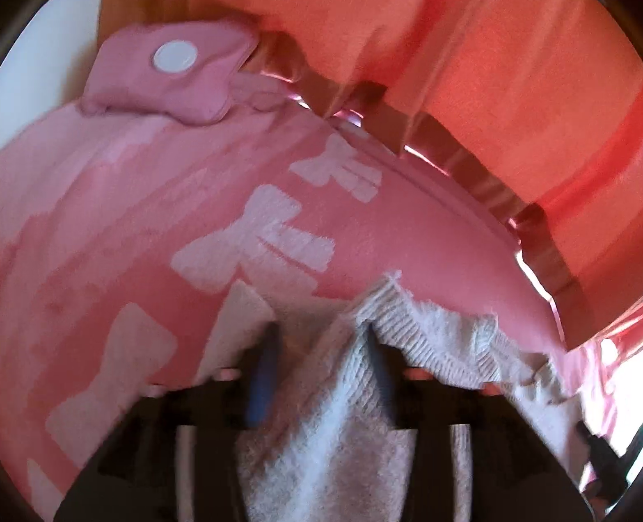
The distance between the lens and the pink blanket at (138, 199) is 6.3 in.
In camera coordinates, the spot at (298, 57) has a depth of 9.8 in.
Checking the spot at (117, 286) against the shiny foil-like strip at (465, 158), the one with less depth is the spot at (117, 286).
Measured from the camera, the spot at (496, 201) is 13.6 in away.
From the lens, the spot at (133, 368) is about 4.1 in away.
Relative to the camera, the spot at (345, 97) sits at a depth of 11.9 in.
